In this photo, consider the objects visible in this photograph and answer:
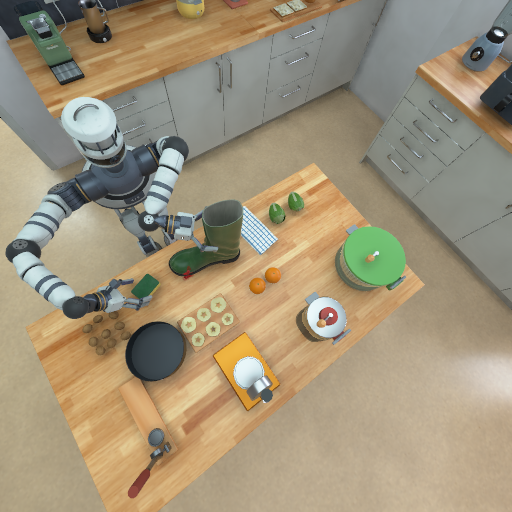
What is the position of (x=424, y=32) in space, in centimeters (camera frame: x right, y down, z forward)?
(128.9, -171.0, 207.9)

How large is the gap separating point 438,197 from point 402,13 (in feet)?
4.847

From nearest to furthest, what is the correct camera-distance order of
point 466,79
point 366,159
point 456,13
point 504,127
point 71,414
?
1. point 71,414
2. point 504,127
3. point 466,79
4. point 456,13
5. point 366,159

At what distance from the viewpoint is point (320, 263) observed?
3.878 feet

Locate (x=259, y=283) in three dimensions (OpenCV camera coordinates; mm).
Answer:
(14, 111, 1093)

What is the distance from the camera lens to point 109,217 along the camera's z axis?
2152 mm

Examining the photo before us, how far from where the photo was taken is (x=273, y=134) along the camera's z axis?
2581 mm

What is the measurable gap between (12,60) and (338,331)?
2.275m

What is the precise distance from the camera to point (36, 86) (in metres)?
1.391

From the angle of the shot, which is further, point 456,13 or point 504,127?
point 456,13

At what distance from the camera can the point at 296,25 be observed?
1828 millimetres

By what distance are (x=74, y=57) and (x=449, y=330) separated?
3.002 meters

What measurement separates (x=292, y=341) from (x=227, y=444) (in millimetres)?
412

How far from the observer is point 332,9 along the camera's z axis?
6.128 ft

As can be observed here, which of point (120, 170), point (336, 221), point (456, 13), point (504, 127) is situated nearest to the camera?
point (120, 170)

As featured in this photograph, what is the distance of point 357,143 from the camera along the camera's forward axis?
2.624m

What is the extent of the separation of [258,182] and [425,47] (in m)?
1.655

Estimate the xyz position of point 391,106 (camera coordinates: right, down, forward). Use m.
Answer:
(1.298, -1.432, 2.603)

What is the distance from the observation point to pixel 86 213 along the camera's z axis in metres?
2.149

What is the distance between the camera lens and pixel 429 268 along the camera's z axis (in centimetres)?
221.5

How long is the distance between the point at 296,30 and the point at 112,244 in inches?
79.25

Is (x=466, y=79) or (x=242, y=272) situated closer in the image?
(x=242, y=272)

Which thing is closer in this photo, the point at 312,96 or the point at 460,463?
the point at 460,463
